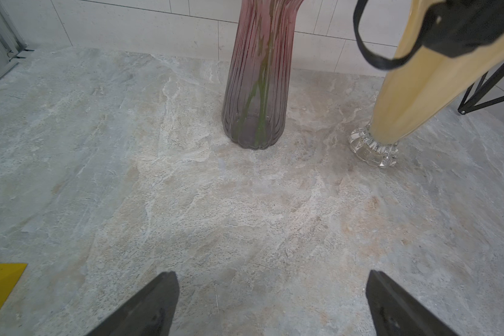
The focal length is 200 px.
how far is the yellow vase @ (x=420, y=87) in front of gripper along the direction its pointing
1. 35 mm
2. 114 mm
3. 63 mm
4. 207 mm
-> 4.
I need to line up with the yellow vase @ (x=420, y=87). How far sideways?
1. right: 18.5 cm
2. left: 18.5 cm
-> 1.
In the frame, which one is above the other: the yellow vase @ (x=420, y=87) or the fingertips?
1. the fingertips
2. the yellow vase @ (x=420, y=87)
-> 2.
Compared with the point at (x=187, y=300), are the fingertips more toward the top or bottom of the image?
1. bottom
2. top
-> 2.
